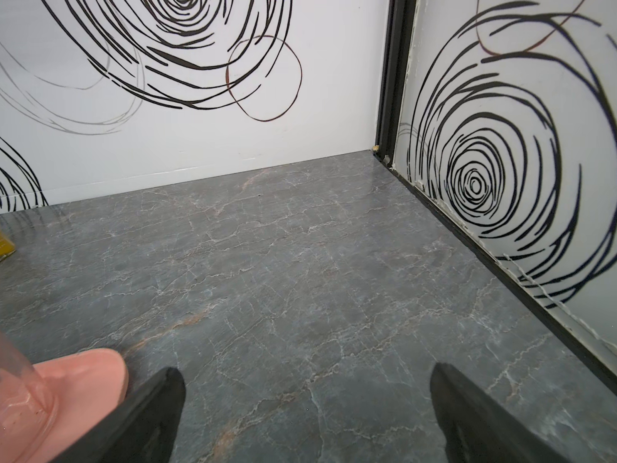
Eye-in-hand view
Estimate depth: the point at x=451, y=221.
Approximately 382 mm.
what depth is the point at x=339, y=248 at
Approximately 291 mm.
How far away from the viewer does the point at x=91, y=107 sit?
Approximately 392 mm.
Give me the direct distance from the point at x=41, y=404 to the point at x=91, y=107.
Approximately 392 mm.
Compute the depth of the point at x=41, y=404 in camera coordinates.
Approximately 174 mm.
